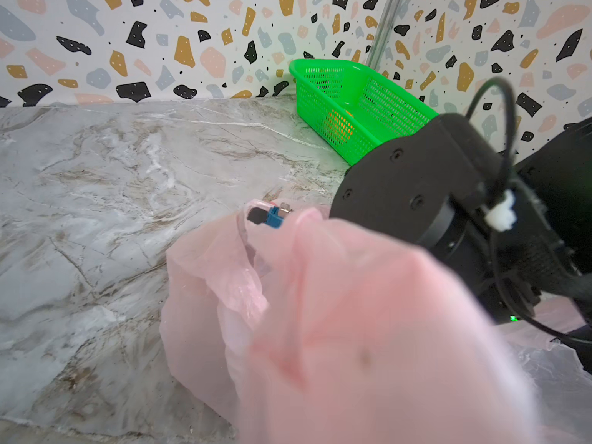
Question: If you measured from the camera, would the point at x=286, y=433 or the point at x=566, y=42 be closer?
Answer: For the point at x=286, y=433 versus the point at x=566, y=42, closer to the camera is the point at x=286, y=433.

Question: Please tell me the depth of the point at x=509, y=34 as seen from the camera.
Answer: The camera is separated from the point at x=509, y=34 by 55.9 centimetres.

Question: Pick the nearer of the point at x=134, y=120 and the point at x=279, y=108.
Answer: Between the point at x=134, y=120 and the point at x=279, y=108, the lens is nearest to the point at x=134, y=120.

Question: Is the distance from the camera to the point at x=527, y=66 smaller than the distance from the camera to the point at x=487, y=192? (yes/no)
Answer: no

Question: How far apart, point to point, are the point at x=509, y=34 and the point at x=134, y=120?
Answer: A straight line from the point at x=509, y=34 to the point at x=134, y=120 would be 80.1 centimetres long.

